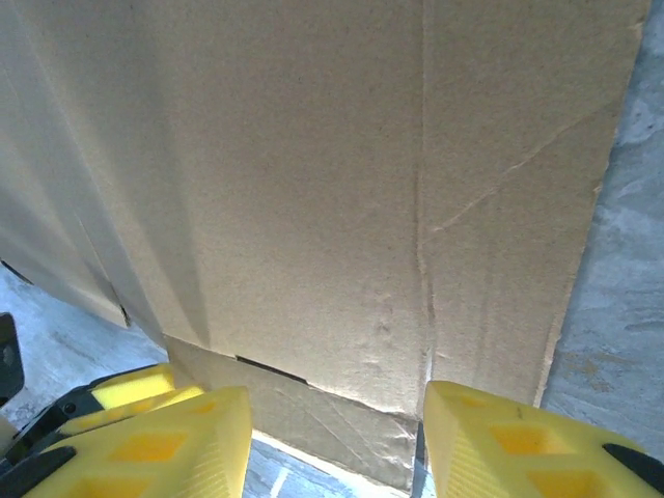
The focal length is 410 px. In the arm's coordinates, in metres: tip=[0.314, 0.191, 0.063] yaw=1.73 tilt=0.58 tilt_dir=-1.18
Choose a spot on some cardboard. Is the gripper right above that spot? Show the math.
Cardboard: pixel (344, 191)
Where the gripper would land: (418, 290)
Gap right in the picture: about -0.026 m
Gap up in the picture: about 0.029 m
Picture right, in the arm's axes = (cos(yaw), sin(yaw)) = (cos(1.73), sin(1.73)) = (-0.159, 0.987)
Picture up, in the arm's axes = (-sin(yaw), cos(yaw)) = (-0.987, -0.159)
Move = gap right * picture right + gap up * picture up = -0.026 * (-0.159, 0.987) + 0.029 * (-0.987, -0.159) = (-0.024, -0.030) m
Goal = tip + move = (0.314, 0.191) + (-0.024, -0.030) = (0.290, 0.161) m
Distance to move = sqrt((-0.024)^2 + (-0.030)^2) = 0.038 m
Lined up (within 0.02 m)? 0.038 >= 0.02, so no
